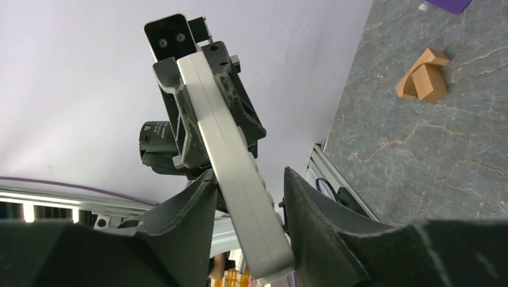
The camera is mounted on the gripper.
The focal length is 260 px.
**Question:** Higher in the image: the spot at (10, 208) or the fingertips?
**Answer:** The fingertips

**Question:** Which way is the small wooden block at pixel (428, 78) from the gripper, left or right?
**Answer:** Right

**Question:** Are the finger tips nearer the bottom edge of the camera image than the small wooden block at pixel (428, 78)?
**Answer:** Yes

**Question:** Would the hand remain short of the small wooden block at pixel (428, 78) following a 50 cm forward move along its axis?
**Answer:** No

